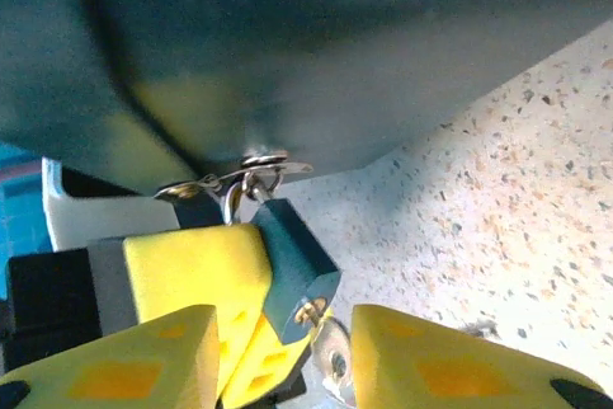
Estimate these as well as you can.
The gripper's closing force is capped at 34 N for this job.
Query: Estimate the distance from the fingertips to the spot at 250,168. (in centimeters) Digits only.
Result: 4.2
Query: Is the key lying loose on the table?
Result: No, it's in the lock.
Query: Give me the fingertip distance to the padlock at 295,267. (in centimeters) Digits only.
Result: 1.7
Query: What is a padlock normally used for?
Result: It is used to fasten something shut so that it can't be opened without a key or code.
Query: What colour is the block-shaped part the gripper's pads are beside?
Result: It is dark teal or green.
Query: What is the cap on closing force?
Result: 34 N
